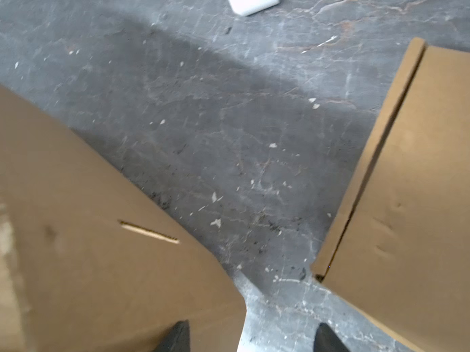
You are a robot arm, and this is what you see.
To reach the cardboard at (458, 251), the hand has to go right.
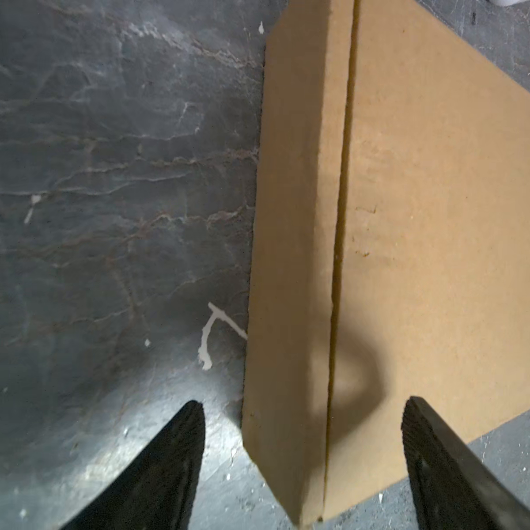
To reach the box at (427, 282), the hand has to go right.
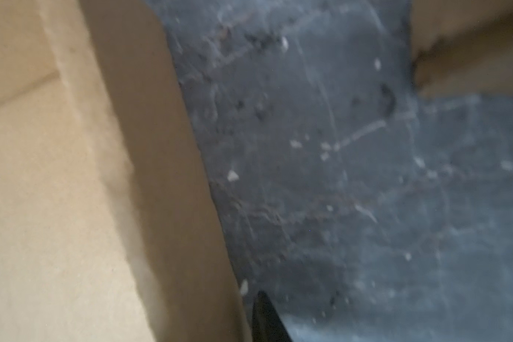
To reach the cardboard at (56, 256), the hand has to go left.
